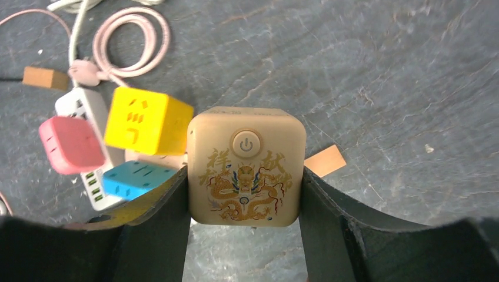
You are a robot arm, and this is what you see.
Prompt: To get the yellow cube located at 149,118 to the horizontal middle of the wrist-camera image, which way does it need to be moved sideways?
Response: right

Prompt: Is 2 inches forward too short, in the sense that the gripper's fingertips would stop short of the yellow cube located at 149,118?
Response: yes

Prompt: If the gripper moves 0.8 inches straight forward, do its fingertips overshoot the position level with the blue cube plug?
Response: no

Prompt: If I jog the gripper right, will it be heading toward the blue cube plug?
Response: no

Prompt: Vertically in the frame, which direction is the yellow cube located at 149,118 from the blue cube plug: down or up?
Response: up

